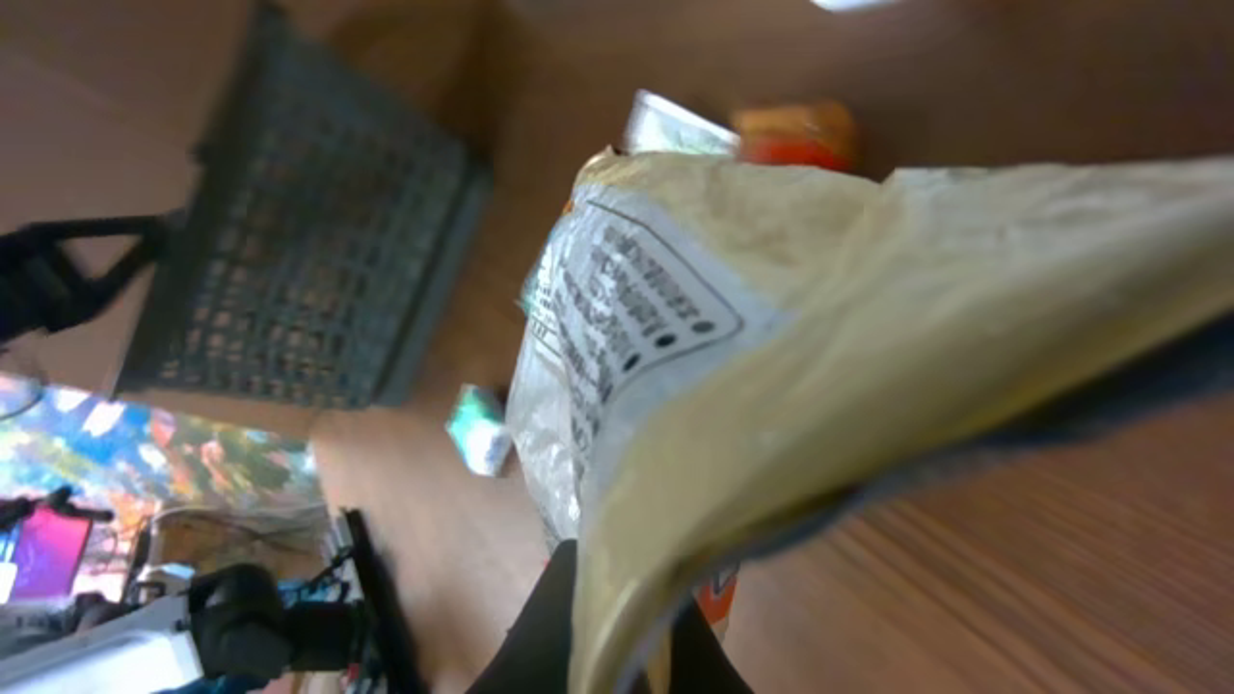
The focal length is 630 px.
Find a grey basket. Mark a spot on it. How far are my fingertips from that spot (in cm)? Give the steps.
Where the fingertips would meet: at (610, 574), depth ≈ 9.5 cm
Grey basket: at (328, 222), depth ≈ 65.6 cm
Forward = object depth - fingertip depth = 65.6 - 9.5 = 56.1 cm
Right of the fingertips ≈ -29.7 cm
Down from the fingertips ≈ -16.3 cm
Straight-line distance = √(forward² + right² + down²) = √(56.1² + (-29.7)² + (-16.3)²) = 65.5 cm
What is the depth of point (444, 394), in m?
0.679
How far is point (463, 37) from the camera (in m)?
1.013
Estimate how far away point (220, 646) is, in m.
0.516
